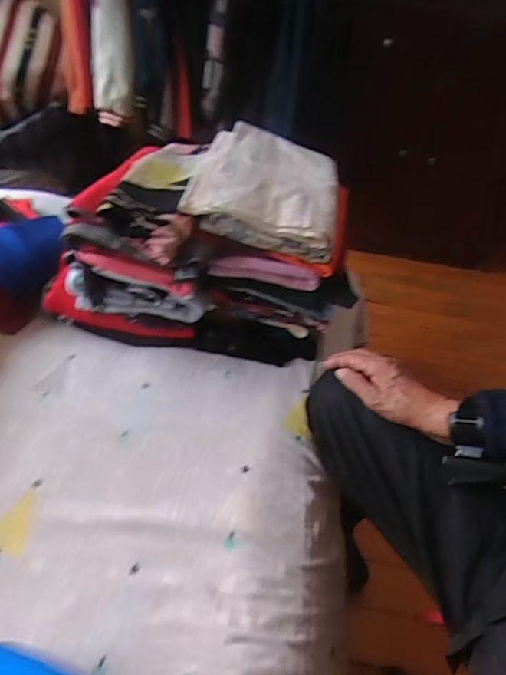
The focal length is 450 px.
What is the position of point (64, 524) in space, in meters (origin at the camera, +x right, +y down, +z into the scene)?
(-0.219, 0.217, 0.520)

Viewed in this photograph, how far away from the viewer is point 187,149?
81.6cm

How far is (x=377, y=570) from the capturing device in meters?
0.87

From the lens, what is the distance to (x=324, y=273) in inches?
25.54

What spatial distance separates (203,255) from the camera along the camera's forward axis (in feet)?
2.03

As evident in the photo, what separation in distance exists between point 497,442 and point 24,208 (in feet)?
3.19

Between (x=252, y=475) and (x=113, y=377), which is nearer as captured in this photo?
(x=252, y=475)

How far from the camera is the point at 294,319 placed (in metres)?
0.73

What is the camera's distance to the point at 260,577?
49.7cm

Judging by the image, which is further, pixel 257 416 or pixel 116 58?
pixel 116 58

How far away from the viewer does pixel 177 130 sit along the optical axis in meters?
1.76

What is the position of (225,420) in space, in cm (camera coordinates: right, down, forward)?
(-4.0, 12.0, 64.6)

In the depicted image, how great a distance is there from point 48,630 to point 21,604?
41mm

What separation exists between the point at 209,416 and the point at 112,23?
1.45 meters

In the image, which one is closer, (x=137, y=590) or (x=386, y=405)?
(x=137, y=590)

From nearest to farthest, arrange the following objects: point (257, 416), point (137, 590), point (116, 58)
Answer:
point (137, 590), point (257, 416), point (116, 58)

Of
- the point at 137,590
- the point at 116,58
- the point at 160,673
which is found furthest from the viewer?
the point at 116,58

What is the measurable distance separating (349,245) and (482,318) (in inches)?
21.36

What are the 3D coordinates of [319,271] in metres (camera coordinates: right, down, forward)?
(0.096, -0.096, 0.649)

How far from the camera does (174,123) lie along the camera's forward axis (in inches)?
67.85

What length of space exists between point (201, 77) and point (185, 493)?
59.86 inches

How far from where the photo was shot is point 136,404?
2.154 ft

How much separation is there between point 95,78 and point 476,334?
1.59m
